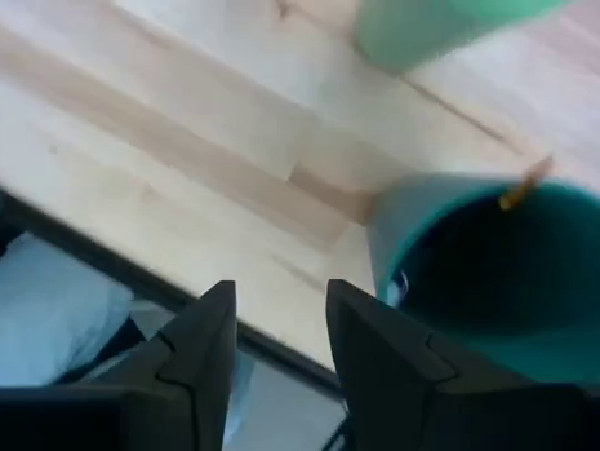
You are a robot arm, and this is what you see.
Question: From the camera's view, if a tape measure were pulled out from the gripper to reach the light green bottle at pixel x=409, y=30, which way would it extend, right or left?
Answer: right

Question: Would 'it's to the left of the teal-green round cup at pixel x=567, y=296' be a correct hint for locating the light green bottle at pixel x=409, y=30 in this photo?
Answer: yes

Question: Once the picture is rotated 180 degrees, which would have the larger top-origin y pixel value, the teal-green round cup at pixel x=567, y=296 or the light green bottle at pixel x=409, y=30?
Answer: the light green bottle

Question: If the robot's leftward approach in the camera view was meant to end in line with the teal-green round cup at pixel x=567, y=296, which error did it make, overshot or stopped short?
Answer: overshot

